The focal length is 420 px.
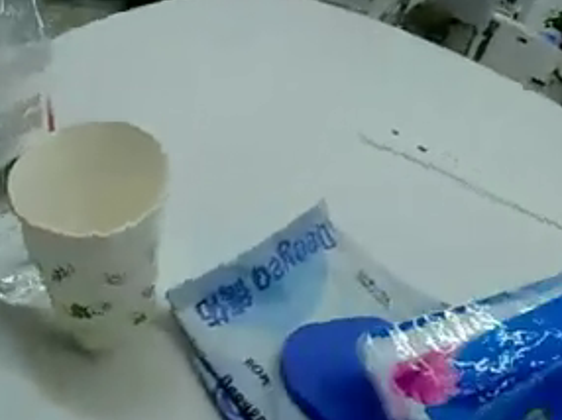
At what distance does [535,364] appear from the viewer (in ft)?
0.383

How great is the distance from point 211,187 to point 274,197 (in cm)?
4.6

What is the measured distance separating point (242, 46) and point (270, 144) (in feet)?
0.831

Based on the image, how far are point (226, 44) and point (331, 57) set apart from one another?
0.149 m

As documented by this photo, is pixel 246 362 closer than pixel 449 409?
No

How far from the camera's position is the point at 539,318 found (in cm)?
12.8

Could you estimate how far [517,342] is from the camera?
122 mm

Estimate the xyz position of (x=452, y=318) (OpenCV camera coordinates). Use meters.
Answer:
(0.058, 0.037, 0.130)

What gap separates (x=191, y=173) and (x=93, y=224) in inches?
5.55

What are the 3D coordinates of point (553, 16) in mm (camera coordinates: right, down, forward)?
(2080, -1767, 2699)

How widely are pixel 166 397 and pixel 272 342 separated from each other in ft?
0.190

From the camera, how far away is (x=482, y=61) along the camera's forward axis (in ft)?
8.667

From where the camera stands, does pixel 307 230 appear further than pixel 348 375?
Yes

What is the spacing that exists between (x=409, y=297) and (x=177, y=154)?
0.205m

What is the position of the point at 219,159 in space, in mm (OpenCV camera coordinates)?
(-49, -39, 321)

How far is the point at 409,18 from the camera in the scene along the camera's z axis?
2.445m

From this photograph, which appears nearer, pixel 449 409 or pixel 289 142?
pixel 449 409

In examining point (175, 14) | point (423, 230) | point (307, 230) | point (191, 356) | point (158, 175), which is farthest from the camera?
point (175, 14)

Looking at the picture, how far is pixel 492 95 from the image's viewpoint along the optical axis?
0.642 meters

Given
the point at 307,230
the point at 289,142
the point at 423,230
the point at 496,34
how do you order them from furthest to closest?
the point at 496,34 > the point at 289,142 > the point at 423,230 > the point at 307,230

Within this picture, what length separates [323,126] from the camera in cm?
39.4

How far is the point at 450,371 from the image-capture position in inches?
4.62

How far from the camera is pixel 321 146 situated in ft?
1.189
